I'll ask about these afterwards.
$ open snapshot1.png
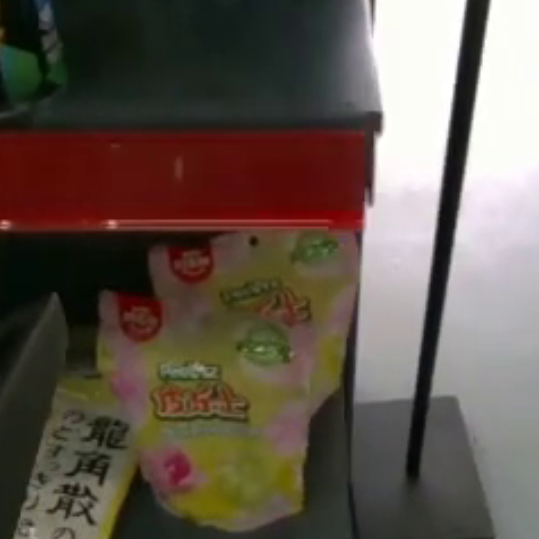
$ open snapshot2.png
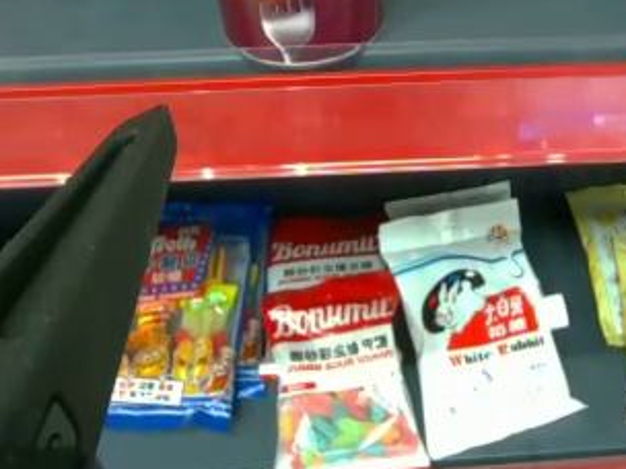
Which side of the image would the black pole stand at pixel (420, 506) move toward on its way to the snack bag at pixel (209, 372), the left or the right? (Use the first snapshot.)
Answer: left
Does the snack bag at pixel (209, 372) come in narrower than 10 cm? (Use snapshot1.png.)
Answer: no
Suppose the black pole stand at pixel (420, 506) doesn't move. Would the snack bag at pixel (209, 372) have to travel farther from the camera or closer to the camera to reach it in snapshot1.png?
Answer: farther
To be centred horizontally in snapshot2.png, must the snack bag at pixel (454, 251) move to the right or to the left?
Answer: left
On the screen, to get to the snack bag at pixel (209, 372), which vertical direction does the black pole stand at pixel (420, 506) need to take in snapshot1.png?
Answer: up
